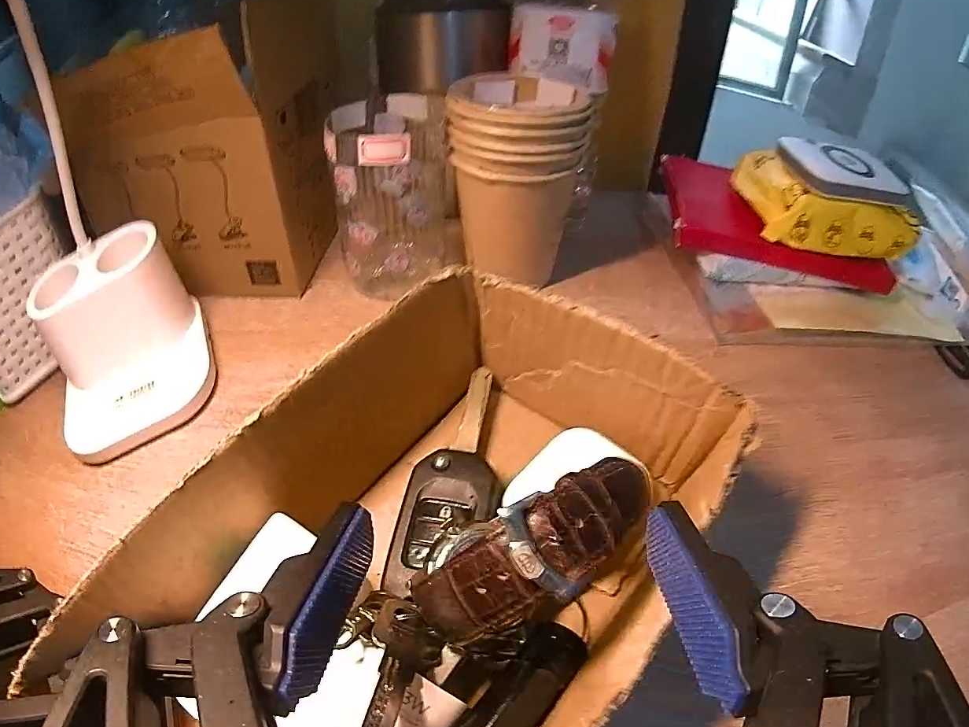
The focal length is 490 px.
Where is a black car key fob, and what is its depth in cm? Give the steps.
Pixel: (452, 487)
Edges: (411, 473), (499, 501)
Span in the image = √((499 − 411)² + (501 − 473)²) = 92 px
True span ≈ 3.5 cm
Depth = focal length × true span ÷ span in the image = 490 × 3.5 ÷ 92 = 18.6 cm
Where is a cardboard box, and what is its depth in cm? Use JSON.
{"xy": [168, 138], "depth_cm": 18.3}
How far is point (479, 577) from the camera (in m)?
0.115
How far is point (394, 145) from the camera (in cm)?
19.8
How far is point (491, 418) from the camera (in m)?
0.219
